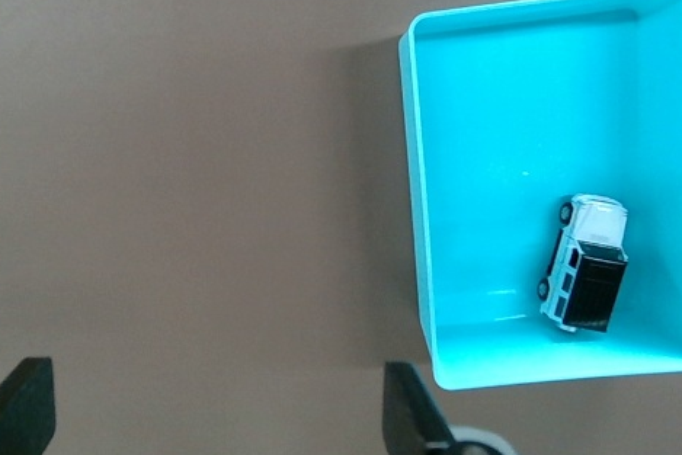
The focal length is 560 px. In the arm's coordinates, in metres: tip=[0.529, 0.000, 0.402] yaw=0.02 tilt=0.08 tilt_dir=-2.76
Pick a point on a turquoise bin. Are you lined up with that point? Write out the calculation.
Turquoise bin: pixel (420, 212)
Spot straight below the gripper: (276, 171)
Error right in the picture ≈ 0.130 m
Error up in the picture ≈ -0.029 m
Picture right, in the arm's axes = (cos(yaw), sin(yaw)) = (cos(0.02), sin(0.02)) = (1.000, 0.020)
Picture up, in the arm's axes = (-sin(yaw), cos(yaw)) = (-0.020, 1.000)
Move = error right × picture right + error up × picture up = 0.130 × (1.000, 0.020) + (-0.029) × (-0.020, 1.000) = (0.131, -0.026) m
Target = tip + move = (0.529, 0.000) + (0.131, -0.026) = (0.660, -0.026) m
Length of the move = √(0.131² + (-0.026)²) = 0.134 m
Lined up (within 0.02 m)? 0.134 ≥ 0.02, so no
